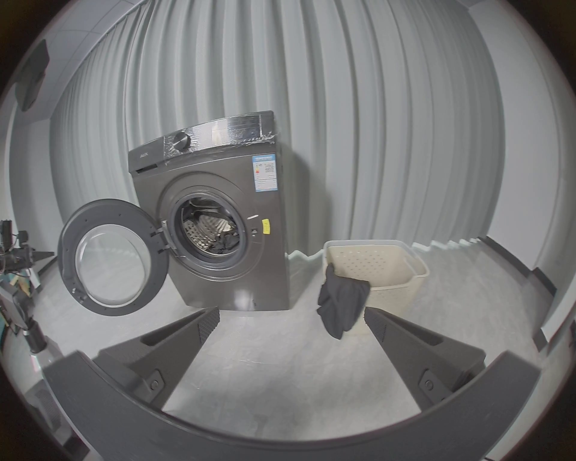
Q1. How far are point (234, 296) and point (301, 260) from each other, in inches? Number only.
A1. 22.5

Q2. Please tell me the depth of point (301, 260) as seen from the camera. Measure in inches. Number only.
A2. 44.1

Q3. How do point (331, 355) and point (325, 119) compare, which is closer to the camera?
A3. point (331, 355)

Q4. Which one's further back, point (305, 206) or point (234, 296)?
A4. point (305, 206)

Q5. Find the distance between point (253, 195) and the camera. Measure in inches. Number only.
A5. 18.8

Q6. Tell me the distance from the viewpoint to point (159, 198). Measure in inches. Number only.
A6. 18.7

